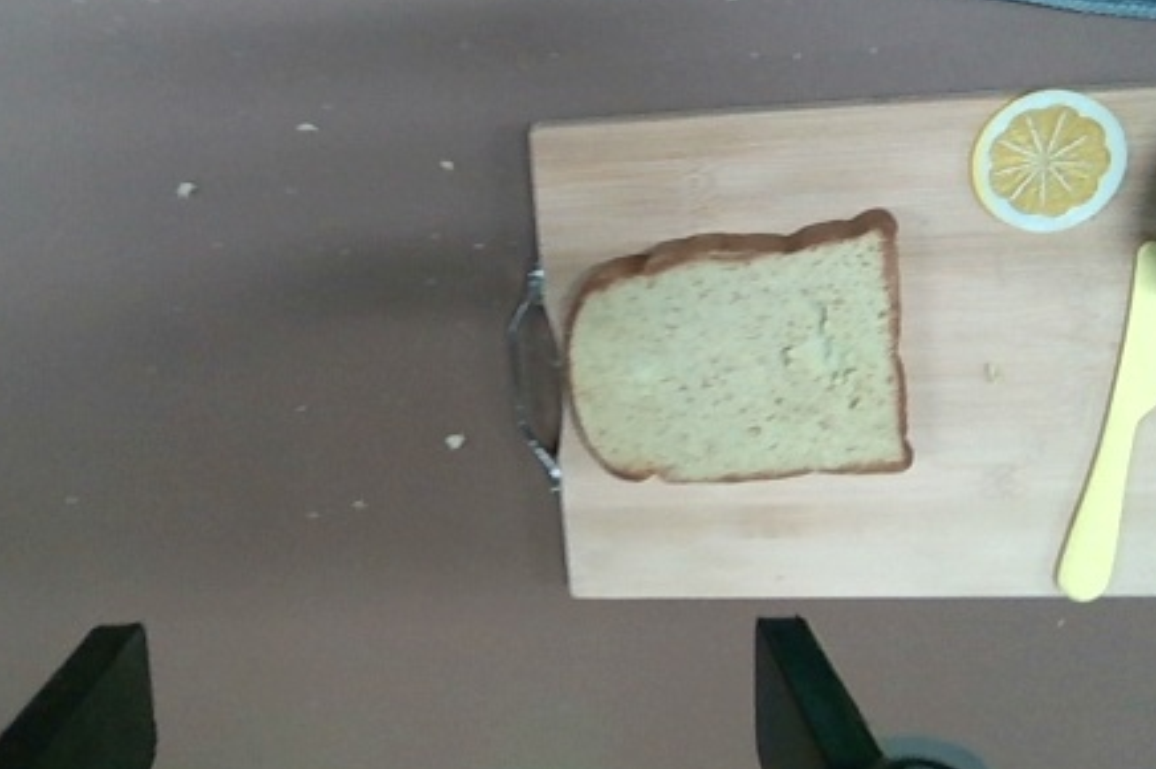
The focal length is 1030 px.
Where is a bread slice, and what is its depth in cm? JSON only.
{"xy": [725, 356], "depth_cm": 43.5}
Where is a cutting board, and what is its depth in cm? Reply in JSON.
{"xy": [1014, 316], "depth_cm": 43.2}
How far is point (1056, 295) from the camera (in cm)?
42.7
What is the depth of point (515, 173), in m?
0.449
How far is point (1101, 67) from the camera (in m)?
0.405
